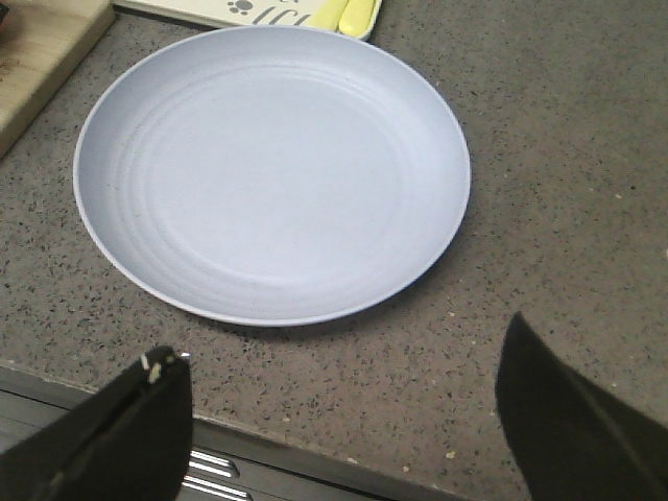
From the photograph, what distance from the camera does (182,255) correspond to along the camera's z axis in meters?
0.29

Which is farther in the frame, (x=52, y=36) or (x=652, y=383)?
(x=52, y=36)

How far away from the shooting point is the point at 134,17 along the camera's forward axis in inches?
15.88

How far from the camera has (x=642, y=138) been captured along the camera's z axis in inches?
14.58

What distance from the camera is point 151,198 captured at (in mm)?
307

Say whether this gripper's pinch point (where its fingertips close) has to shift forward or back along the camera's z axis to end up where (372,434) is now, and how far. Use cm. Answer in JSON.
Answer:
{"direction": "forward", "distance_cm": 13.1}

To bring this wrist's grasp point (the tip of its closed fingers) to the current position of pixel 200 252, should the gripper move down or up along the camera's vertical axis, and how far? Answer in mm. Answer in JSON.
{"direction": "up", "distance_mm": 24}

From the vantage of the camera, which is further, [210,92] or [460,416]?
[210,92]

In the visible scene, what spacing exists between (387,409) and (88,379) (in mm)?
148

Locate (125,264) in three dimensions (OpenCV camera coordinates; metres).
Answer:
(-0.102, 0.013, 0.258)

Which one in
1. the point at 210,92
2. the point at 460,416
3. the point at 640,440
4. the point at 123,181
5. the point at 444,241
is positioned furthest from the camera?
the point at 210,92

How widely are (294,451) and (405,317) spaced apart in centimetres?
9.0

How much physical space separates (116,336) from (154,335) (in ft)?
0.06

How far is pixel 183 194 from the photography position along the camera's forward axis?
312 millimetres

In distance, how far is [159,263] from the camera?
10.93 inches

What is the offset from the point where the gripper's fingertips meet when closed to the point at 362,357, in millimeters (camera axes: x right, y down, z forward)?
(14, 30, 152)

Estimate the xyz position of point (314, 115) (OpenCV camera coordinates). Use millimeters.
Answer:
(-11, -85, 354)

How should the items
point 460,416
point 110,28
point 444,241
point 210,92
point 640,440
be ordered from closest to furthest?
point 640,440 < point 460,416 < point 444,241 < point 210,92 < point 110,28

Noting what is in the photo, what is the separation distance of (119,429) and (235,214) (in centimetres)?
23.1

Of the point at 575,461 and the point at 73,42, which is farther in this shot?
the point at 73,42

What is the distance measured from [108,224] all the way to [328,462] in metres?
0.17

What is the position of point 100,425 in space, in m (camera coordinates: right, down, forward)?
(-0.036, 0.029, 0.081)

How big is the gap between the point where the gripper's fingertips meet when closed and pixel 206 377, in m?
0.16

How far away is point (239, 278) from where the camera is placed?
0.28m

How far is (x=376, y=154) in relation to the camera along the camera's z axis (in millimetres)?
338

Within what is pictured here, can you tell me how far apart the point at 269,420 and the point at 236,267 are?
0.09 m

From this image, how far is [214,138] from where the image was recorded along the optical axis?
337 millimetres
